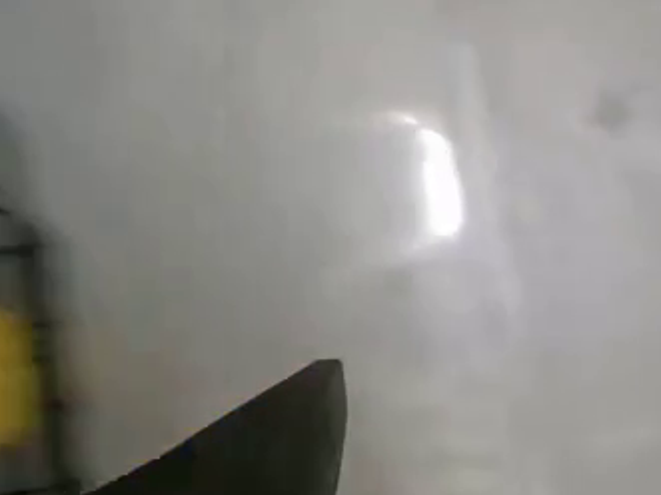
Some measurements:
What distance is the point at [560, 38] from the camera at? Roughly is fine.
About 11 inches
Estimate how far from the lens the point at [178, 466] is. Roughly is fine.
About 3 inches
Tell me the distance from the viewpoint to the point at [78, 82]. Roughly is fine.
About 10 inches
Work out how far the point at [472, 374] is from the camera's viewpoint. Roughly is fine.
About 10 inches
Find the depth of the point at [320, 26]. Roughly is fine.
About 11 inches
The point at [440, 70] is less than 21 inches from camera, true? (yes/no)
Yes
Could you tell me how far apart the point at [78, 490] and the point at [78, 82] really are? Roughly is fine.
About 6 inches
